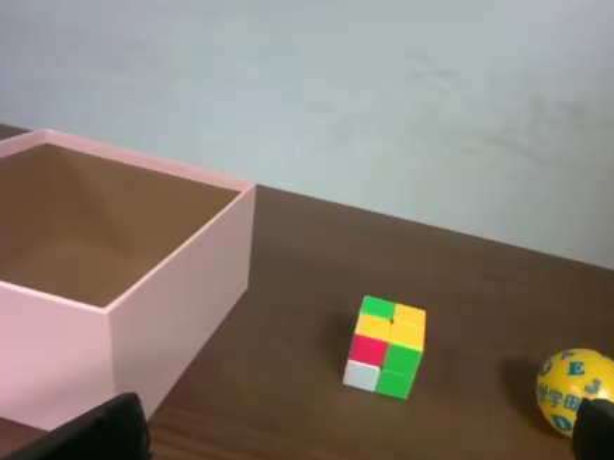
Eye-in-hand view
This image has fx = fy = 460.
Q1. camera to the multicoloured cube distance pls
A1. 12 inches.

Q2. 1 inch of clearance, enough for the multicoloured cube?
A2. Nope.

